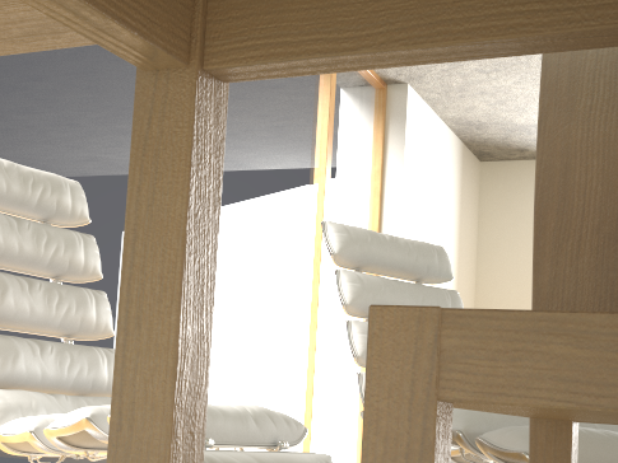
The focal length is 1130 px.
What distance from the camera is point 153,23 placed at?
798 millimetres

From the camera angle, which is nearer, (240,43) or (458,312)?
(458,312)

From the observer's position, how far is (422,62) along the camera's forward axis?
82 centimetres

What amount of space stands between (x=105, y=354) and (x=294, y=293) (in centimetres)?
292

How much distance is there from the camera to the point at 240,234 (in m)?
5.01

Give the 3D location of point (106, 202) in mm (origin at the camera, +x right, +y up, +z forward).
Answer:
(-709, 102, 3919)

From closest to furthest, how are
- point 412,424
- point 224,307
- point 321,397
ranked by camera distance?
point 412,424, point 224,307, point 321,397

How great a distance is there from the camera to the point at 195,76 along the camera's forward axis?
841 millimetres

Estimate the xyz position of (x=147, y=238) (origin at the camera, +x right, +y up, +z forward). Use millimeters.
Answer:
(-120, -5, 832)

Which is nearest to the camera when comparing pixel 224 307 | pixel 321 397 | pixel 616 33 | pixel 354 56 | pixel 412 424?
pixel 412 424

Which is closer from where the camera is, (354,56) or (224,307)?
(354,56)

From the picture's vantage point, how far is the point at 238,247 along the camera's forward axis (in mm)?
5002

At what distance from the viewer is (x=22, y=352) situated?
2.49 metres

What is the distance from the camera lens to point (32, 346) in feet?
8.31

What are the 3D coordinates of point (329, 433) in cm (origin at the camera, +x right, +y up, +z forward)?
(11, -109, 613)

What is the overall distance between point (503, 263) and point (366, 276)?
558 cm

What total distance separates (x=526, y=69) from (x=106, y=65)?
3.39 m

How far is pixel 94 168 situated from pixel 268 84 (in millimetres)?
1645

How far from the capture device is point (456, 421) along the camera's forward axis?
202 cm

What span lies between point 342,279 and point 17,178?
1.04 meters

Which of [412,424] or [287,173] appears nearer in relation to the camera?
[412,424]

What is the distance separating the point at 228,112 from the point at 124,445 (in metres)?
4.16

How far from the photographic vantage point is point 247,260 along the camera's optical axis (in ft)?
16.7
